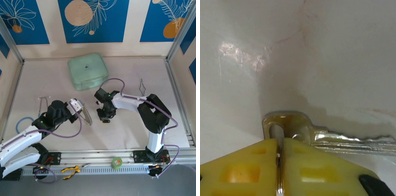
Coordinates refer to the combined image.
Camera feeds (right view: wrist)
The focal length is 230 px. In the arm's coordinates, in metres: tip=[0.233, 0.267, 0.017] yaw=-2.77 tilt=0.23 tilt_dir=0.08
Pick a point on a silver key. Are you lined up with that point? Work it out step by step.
Silver key: pixel (343, 142)
Where the gripper would land: (283, 141)
Offset right in the picture ≈ 0.025 m
Offset up in the picture ≈ 0.005 m
Picture right, in the arm's axes = (cos(yaw), sin(yaw)) = (cos(-2.77), sin(-2.77)) = (-0.932, -0.363)
Picture up, in the arm's axes = (-sin(yaw), cos(yaw)) = (0.363, -0.932)
Move = offset right × picture right + offset up × picture up = 0.025 × (-0.932, -0.363) + 0.005 × (0.363, -0.932) = (-0.021, -0.014) m
Target = tip + move = (0.233, 0.267) + (-0.021, -0.014) = (0.212, 0.253) m
Length of the move = √((-0.021)² + (-0.014)²) = 0.025 m
Lined up (within 0.02 m)? 0.025 ≥ 0.02, so no
